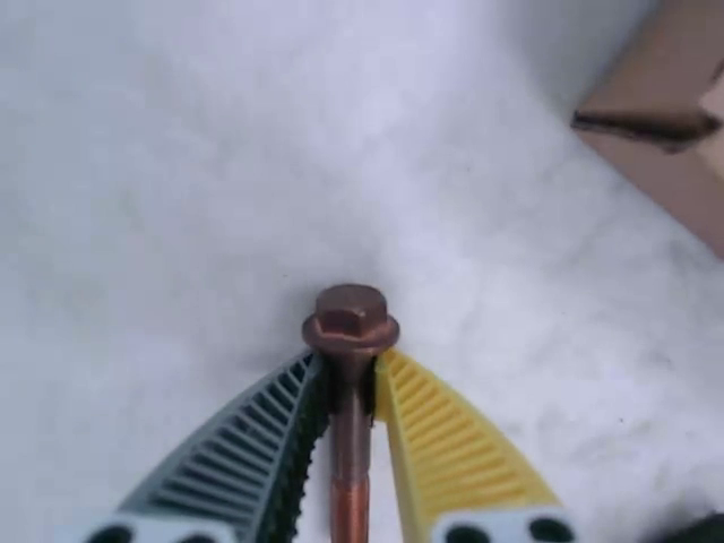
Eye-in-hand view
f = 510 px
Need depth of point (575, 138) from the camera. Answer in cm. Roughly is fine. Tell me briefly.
I'd estimate 11 cm.
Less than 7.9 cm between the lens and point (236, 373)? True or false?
False
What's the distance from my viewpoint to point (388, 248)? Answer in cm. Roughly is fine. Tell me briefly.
12 cm or so.
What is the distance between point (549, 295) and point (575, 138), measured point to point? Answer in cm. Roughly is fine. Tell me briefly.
That's roughly 4 cm.
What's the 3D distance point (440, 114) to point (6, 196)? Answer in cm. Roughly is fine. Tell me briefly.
My estimate is 10 cm.
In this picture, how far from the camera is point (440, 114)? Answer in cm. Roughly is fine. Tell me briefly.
Somewhere near 11 cm.
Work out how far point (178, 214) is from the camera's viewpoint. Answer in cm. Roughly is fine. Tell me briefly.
Looks like 11 cm.
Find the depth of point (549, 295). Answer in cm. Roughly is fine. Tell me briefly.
Point (549, 295) sits about 12 cm away.
